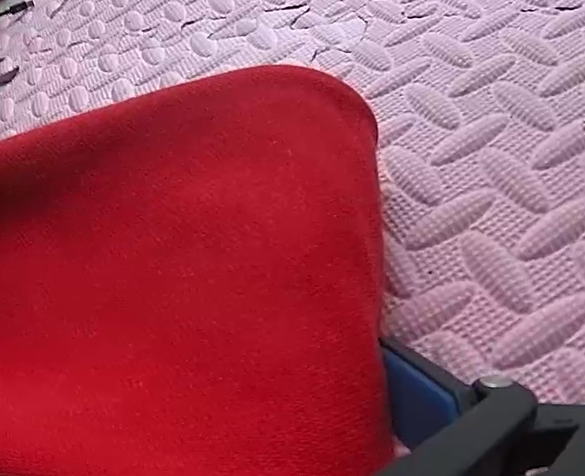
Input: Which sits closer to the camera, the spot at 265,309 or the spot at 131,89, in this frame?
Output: the spot at 265,309
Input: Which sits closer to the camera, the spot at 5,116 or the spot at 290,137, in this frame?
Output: the spot at 290,137
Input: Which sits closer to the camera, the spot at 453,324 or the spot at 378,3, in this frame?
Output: the spot at 453,324
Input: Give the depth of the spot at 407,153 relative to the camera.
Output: 0.229 m
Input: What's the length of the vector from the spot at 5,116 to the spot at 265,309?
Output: 0.336 m
